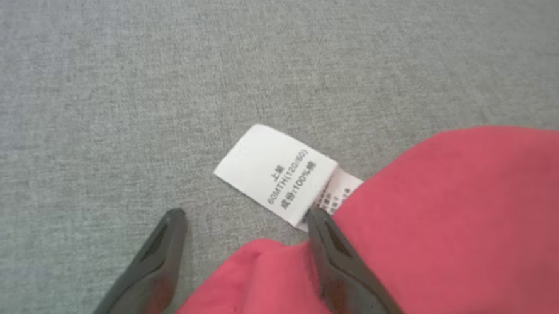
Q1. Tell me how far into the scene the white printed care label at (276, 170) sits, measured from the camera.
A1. Approx. 10 cm.

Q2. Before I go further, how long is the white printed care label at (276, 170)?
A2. Approx. 4 cm.

